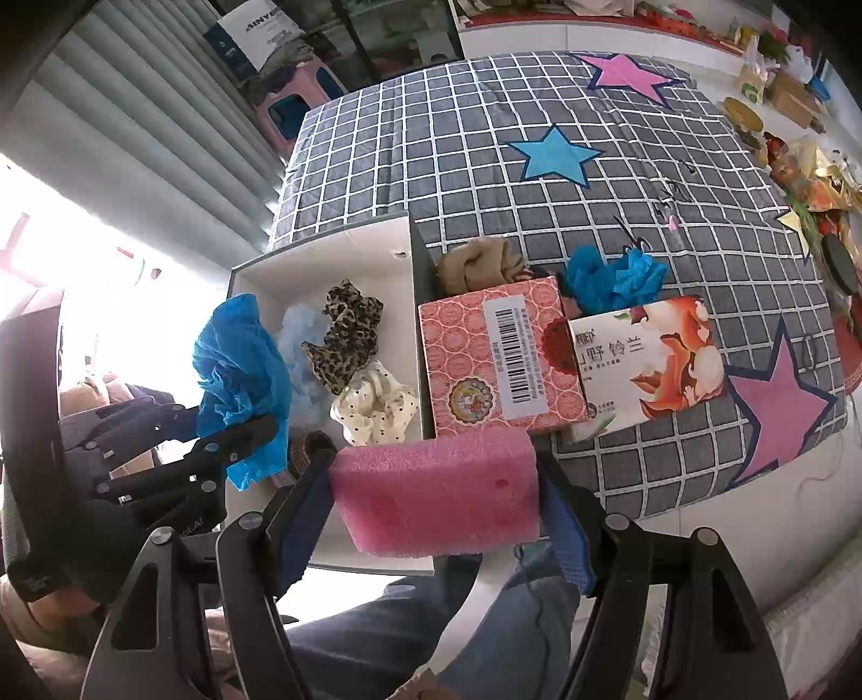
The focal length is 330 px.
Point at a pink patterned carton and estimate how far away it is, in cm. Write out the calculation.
Position in the image: (501, 356)
Edge pixels: (428, 376), (572, 349)
Apparent size = √((572 − 428)² + (376 − 349)²) = 147 px
Physical size ≈ 7.4 cm
Depth = focal length × physical size ÷ apparent size = 330 × 7.4 ÷ 147 = 16.6 cm
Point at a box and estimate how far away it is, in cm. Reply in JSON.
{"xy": [318, 259], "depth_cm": 30.9}
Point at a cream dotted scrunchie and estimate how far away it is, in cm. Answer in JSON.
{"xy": [377, 404], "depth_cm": 29.1}
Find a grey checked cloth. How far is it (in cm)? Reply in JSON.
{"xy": [485, 135], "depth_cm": 37.6}
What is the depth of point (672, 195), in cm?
29.5
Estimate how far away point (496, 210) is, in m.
0.35
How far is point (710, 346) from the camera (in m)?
0.20
